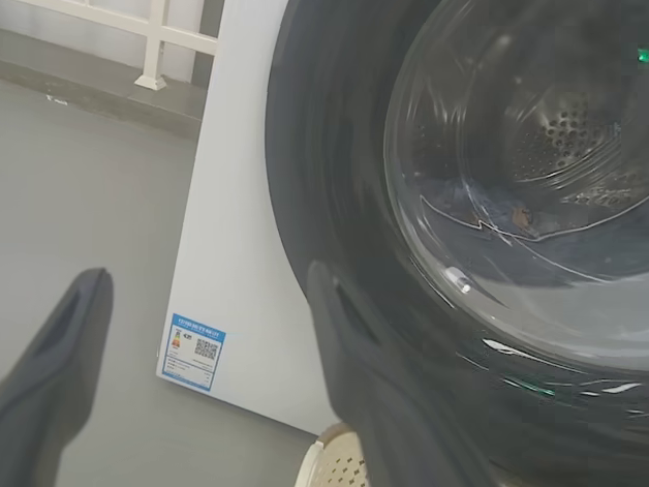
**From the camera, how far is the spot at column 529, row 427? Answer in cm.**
Its depth is about 51.1 cm.

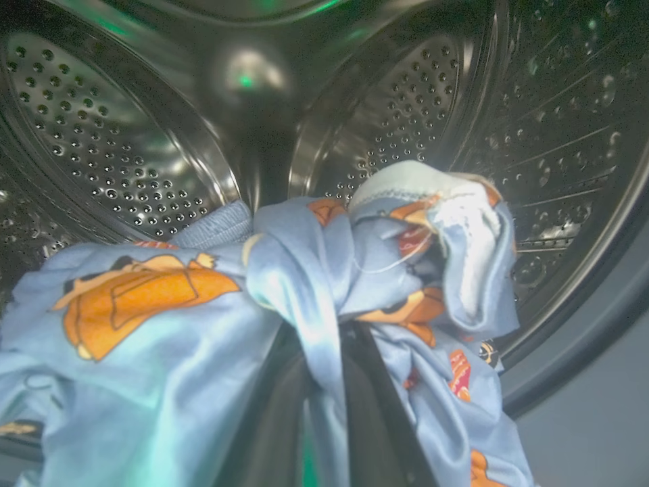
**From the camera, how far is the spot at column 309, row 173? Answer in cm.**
Its depth is about 34.8 cm.

